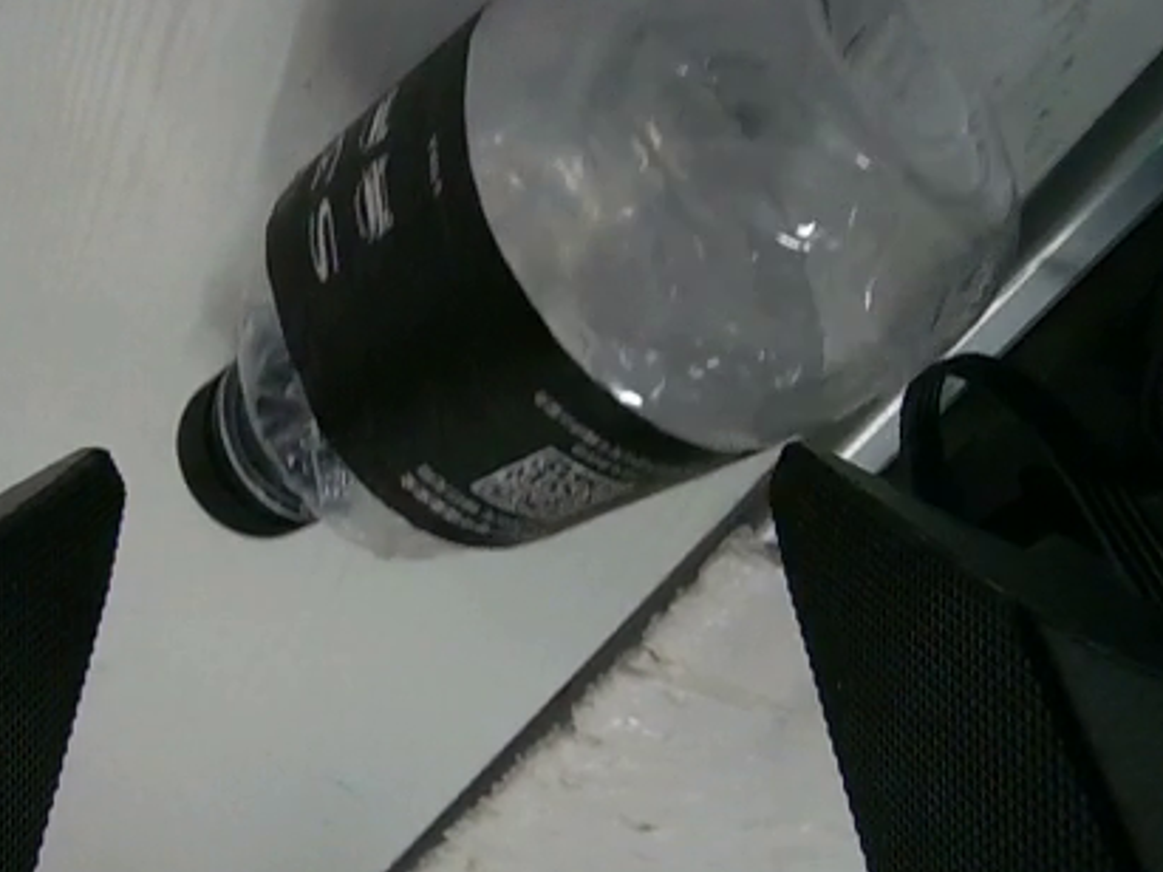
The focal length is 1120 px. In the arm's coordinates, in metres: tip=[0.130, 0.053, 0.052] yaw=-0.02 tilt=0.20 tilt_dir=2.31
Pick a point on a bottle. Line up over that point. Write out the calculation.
Bottle: pixel (683, 205)
Spot straight below the gripper: (448, 454)
Offset right in the picture ≈ 0.025 m
Offset up in the picture ≈ 0.049 m
Picture right, in the arm's axes = (cos(yaw), sin(yaw)) = (cos(-0.02), sin(-0.02)) = (1.000, -0.020)
Picture up, in the arm's axes = (-sin(yaw), cos(yaw)) = (0.020, 1.000)
Move = offset right * picture right + offset up * picture up = 0.025 * (1.000, -0.020) + 0.049 * (0.020, 1.000) = (0.026, 0.049) m
Goal = tip + move = (0.130, 0.053) + (0.026, 0.049) = (0.156, 0.102) m
Distance to move = sqrt(0.026^2 + 0.049^2) = 0.055 m
Lined up to begin with (within 0.02 m)? 0.055 >= 0.02, so no
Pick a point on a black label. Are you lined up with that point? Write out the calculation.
Black label: pixel (445, 389)
Spot straight below the gripper: (448, 454)
Offset right in the picture ≈ 0.002 m
Offset up in the picture ≈ 0.024 m
Picture right, in the arm's axes = (cos(yaw), sin(yaw)) = (cos(-0.02), sin(-0.02)) = (1.000, -0.020)
Picture up, in the arm's axes = (-sin(yaw), cos(yaw)) = (0.020, 1.000)
Move = offset right * picture right + offset up * picture up = 0.002 * (1.000, -0.020) + 0.024 * (0.020, 1.000) = (0.002, 0.024) m
Goal = tip + move = (0.130, 0.053) + (0.002, 0.024) = (0.132, 0.077) m
Distance to move = sqrt(0.002^2 + 0.024^2) = 0.024 m
Lined up (within 0.02 m)? 0.024 >= 0.02, so no
